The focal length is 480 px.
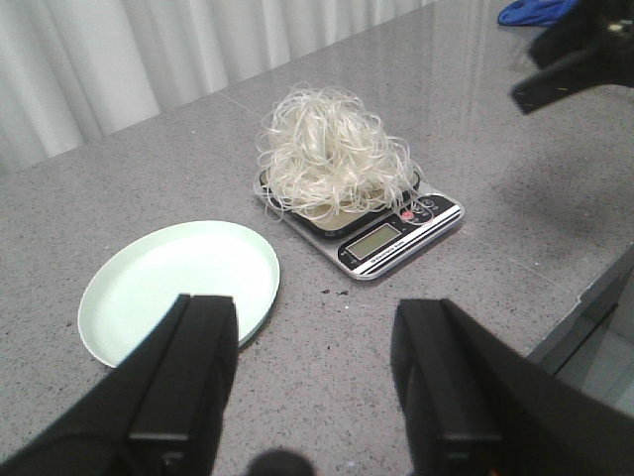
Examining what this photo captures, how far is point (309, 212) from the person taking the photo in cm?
49.1

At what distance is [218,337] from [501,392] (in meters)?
0.053

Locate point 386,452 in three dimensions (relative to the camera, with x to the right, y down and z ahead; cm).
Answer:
(4.7, 16.2, 33.6)

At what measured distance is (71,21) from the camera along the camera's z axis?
2.202ft

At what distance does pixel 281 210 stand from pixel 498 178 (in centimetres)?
25.3

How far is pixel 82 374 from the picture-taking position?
0.412 metres

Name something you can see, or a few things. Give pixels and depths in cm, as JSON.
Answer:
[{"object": "plate", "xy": [178, 287], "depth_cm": 47.3}]

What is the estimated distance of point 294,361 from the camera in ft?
1.311

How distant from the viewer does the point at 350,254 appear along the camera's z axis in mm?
458

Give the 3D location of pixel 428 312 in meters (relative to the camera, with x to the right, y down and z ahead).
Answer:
(0.024, 0.021, 0.107)

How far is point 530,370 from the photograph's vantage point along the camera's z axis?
0.082 meters

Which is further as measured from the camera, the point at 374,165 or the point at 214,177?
the point at 214,177

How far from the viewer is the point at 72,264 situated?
0.523m

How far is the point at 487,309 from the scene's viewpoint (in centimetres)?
41.9

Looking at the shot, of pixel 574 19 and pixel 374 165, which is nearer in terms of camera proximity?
pixel 574 19

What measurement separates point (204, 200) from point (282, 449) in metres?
0.324

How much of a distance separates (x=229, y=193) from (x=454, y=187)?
0.875ft

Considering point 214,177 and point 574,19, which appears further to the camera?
point 214,177
